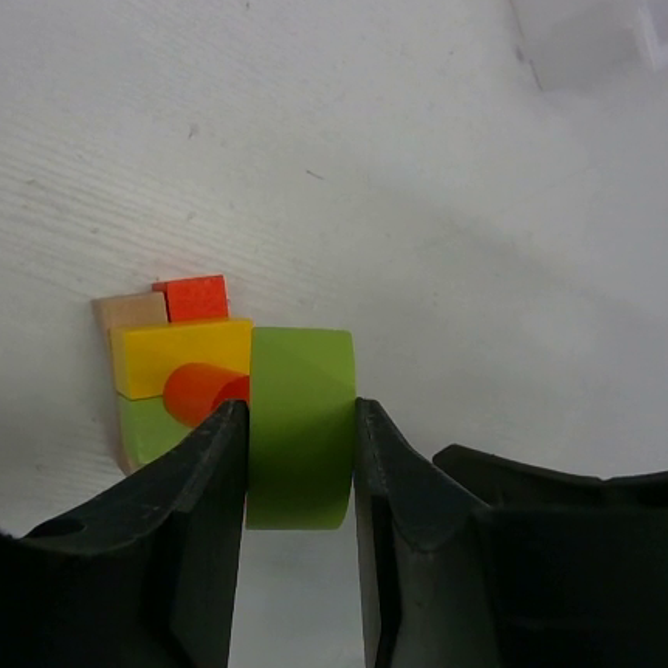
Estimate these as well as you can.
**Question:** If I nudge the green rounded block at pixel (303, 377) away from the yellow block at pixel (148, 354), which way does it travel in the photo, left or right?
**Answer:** Right.

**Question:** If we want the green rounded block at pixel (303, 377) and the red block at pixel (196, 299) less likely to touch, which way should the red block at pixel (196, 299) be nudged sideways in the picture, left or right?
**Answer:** Left.

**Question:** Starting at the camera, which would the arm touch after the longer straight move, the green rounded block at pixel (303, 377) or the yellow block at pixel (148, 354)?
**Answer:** The yellow block.

